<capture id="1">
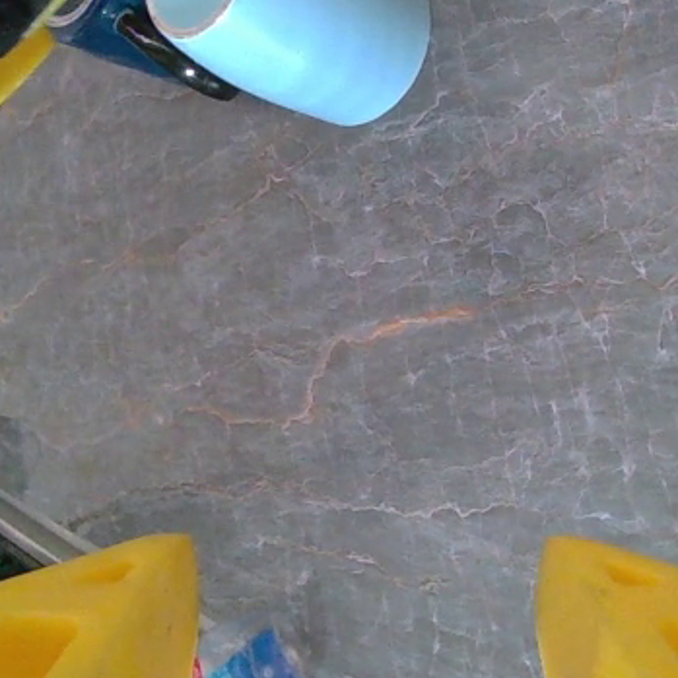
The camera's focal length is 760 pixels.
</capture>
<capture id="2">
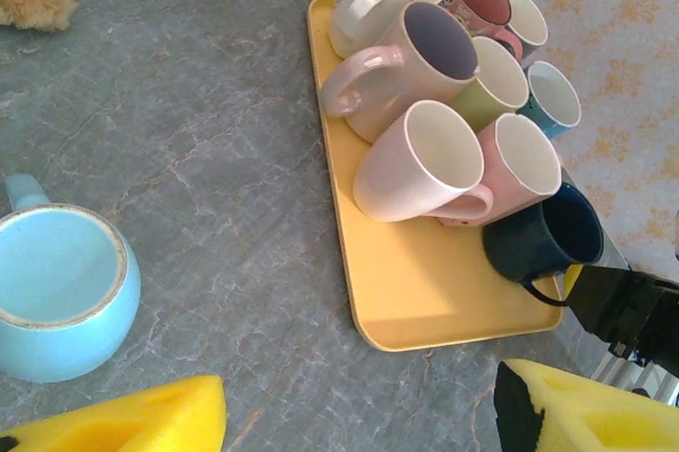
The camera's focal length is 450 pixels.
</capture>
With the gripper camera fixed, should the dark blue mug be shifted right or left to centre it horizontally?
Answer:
left
